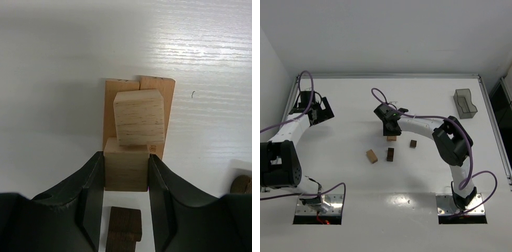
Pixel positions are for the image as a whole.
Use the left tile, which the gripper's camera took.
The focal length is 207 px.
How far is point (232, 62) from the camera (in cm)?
15.3
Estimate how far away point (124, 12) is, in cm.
14.3
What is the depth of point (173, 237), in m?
0.066
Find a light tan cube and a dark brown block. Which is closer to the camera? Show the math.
Light tan cube: at (125, 172), depth: about 13.6 cm
Dark brown block: at (124, 227), depth: about 18.1 cm
Comparison: 13.6 < 18.1
Closer: light tan cube
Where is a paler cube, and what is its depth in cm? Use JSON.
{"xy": [138, 117], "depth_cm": 12.3}
